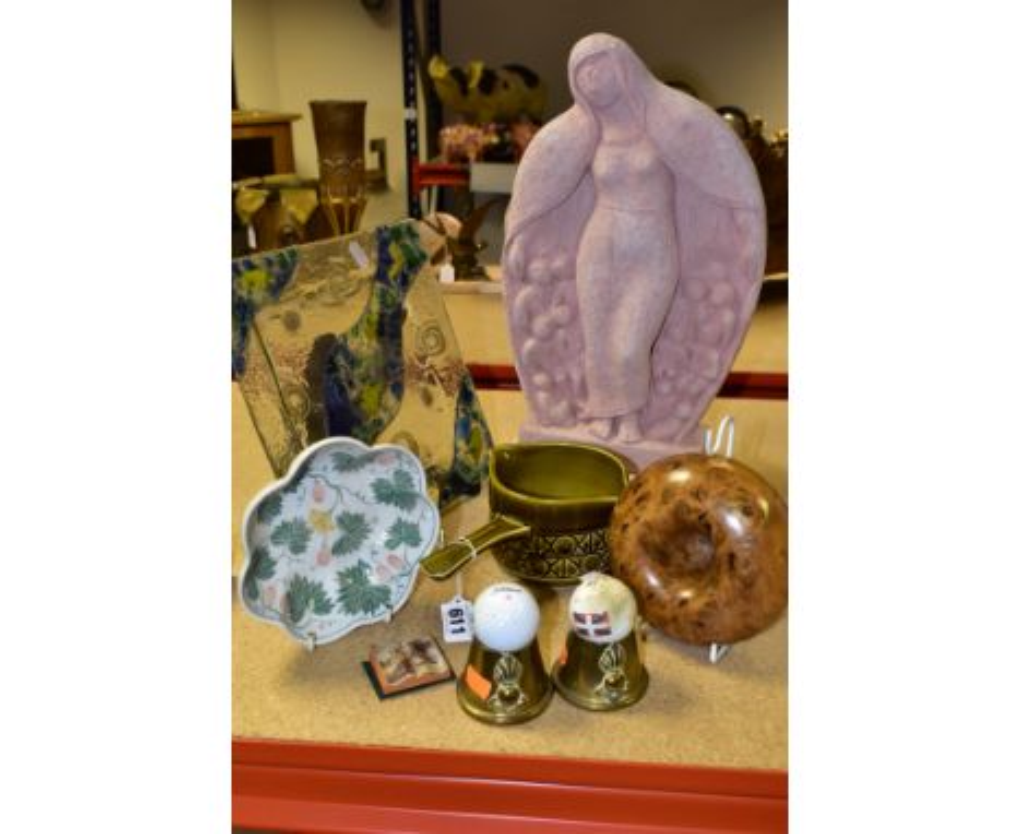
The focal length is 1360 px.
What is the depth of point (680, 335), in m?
1.261
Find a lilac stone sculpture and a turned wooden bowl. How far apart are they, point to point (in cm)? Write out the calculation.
Lilac stone sculpture: at (630, 258), depth: about 120.0 cm
Turned wooden bowl: at (702, 549), depth: about 102.3 cm
Difference across the image: about 24.2 cm
Depth difference = 120.0 - 102.3 = 17.7 cm
Total distance = sqrt(difference across the image^2 + depth difference^2) = sqrt(24.2^2 + 17.7^2) = 30.0 cm
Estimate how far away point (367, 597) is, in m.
1.086
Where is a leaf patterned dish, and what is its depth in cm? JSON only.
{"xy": [337, 540], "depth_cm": 109.5}
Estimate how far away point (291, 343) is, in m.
1.142
